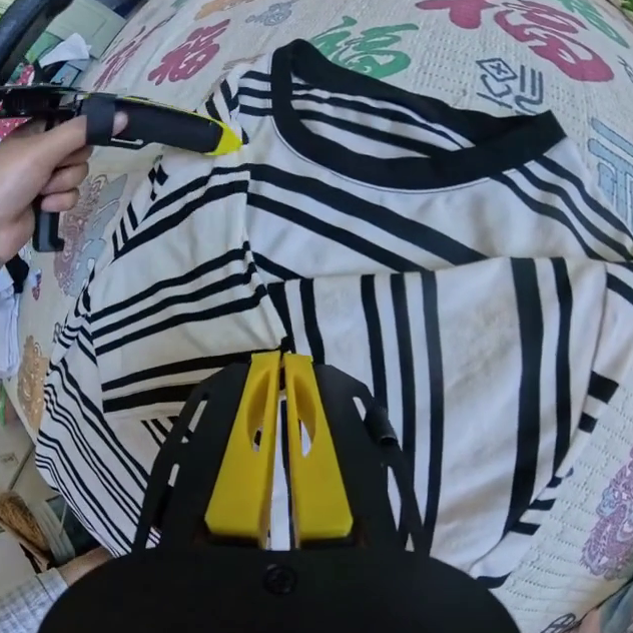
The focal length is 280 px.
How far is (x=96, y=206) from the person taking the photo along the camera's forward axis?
0.253m

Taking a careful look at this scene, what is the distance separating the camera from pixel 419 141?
14.0 centimetres

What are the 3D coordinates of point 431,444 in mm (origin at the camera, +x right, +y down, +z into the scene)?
(63, 65, 133)

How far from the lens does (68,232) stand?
0.273 m

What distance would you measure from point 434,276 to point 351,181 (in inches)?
2.78

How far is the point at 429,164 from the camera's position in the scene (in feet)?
0.453

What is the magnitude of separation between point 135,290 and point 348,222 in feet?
0.568

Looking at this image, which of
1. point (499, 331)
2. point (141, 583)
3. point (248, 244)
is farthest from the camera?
point (248, 244)

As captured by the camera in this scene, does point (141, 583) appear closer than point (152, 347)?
Yes

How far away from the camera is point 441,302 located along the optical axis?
13.1 cm

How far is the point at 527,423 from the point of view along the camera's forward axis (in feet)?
0.368

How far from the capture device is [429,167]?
13.8 cm

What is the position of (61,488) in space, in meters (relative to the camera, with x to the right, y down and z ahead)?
(-0.370, 0.235, 0.246)

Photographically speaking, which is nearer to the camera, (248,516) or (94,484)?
(248,516)

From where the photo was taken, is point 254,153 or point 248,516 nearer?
point 248,516

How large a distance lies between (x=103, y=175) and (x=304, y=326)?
0.319 m

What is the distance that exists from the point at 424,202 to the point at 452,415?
11.0 centimetres

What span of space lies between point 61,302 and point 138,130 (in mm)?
262

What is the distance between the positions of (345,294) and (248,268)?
62mm

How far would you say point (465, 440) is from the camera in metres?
0.127

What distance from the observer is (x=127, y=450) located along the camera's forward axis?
0.197 meters

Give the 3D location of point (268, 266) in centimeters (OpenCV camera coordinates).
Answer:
(-2.8, -3.0, 16.7)

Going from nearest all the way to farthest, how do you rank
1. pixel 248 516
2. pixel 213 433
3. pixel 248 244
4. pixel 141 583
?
1. pixel 141 583
2. pixel 248 516
3. pixel 213 433
4. pixel 248 244
